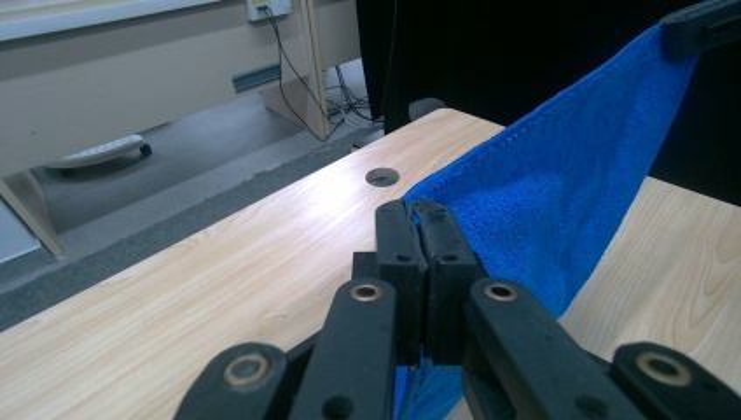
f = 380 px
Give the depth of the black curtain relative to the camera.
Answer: 144.0 cm
